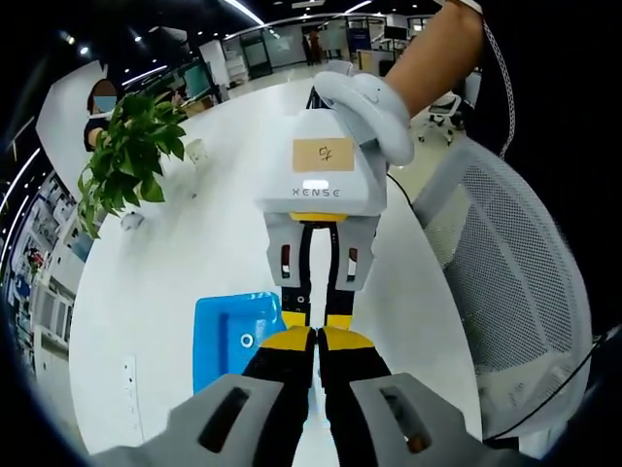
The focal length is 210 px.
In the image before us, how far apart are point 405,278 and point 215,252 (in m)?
0.328

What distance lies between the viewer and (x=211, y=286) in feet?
1.014

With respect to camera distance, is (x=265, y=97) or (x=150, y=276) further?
(x=265, y=97)

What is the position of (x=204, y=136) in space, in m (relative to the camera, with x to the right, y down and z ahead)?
(-0.506, -0.445, 0.765)

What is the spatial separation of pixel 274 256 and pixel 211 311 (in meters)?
0.175

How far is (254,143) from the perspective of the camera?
588 millimetres

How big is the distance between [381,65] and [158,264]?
16.944 ft

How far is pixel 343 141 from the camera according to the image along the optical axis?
0.080 meters

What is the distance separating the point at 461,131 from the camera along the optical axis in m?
1.740

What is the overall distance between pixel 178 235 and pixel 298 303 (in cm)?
39.0

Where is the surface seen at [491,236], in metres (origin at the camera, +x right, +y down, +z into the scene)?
(0.258, 0.004, 0.219)

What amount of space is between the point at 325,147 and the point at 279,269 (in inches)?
4.14

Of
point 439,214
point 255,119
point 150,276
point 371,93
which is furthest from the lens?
point 255,119

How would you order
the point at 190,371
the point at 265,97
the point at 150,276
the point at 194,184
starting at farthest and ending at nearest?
the point at 265,97
the point at 194,184
the point at 150,276
the point at 190,371

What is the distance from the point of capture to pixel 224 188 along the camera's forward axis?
46.8 centimetres

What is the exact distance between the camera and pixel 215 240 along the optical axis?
14.51 inches

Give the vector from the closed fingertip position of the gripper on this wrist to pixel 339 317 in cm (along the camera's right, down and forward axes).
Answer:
(1.6, 0.9, 4.0)

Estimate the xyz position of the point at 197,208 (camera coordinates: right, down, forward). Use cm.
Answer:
(-28.8, -6.2, 44.3)

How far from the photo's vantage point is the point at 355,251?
0.150 metres

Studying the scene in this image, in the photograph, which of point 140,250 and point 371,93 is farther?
point 140,250

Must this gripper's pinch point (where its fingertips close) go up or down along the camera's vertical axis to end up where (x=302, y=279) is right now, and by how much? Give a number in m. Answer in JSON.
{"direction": "up", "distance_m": 0.023}

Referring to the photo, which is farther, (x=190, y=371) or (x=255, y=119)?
(x=255, y=119)

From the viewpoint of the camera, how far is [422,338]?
0.700 ft

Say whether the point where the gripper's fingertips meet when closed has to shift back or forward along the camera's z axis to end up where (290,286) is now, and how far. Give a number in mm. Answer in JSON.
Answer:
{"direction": "forward", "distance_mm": 42}

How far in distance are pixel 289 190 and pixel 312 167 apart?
0.013m

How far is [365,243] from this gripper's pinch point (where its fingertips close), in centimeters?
6.9

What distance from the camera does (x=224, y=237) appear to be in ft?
1.210
